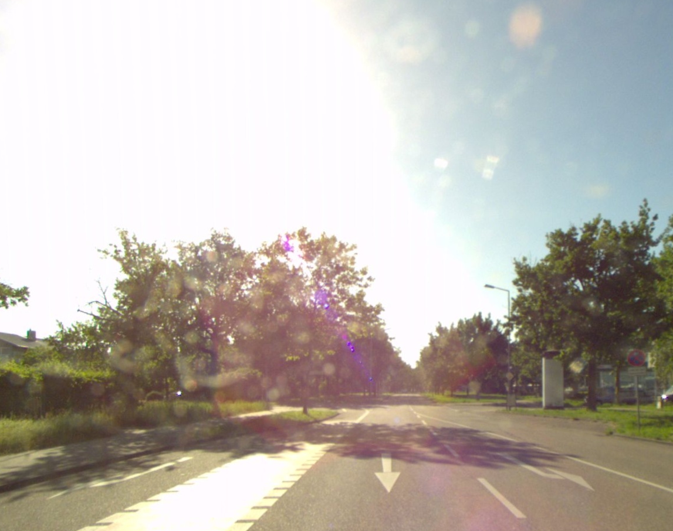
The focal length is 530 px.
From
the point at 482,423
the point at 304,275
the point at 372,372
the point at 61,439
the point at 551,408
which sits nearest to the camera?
the point at 61,439

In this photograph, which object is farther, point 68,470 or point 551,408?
point 551,408

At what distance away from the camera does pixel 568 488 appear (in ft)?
27.1

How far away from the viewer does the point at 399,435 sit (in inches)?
725

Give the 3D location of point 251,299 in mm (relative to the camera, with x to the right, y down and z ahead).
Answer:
(-5423, 2416, 36312)

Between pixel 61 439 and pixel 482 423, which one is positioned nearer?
pixel 61 439

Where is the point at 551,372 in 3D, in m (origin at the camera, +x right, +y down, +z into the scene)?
(14.86, 7.17, 34.78)

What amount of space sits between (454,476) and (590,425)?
1598 centimetres

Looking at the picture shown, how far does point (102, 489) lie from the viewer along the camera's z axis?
9.59m

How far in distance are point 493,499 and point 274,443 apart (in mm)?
10797

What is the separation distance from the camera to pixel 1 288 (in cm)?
1531

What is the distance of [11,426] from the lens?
16.8 meters

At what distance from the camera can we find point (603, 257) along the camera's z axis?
2939 centimetres

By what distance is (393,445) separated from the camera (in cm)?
1518

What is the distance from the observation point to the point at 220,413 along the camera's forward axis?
29574mm

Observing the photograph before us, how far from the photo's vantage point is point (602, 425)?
72.2 feet

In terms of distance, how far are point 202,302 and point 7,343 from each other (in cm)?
3929

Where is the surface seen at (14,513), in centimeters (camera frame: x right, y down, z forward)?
(-479, 371, 779)

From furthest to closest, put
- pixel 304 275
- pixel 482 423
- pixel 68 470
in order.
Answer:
1. pixel 304 275
2. pixel 482 423
3. pixel 68 470

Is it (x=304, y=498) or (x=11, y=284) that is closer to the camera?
(x=304, y=498)

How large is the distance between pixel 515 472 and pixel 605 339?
17756 mm

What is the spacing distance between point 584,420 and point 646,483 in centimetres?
1756

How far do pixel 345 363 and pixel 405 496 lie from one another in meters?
69.2
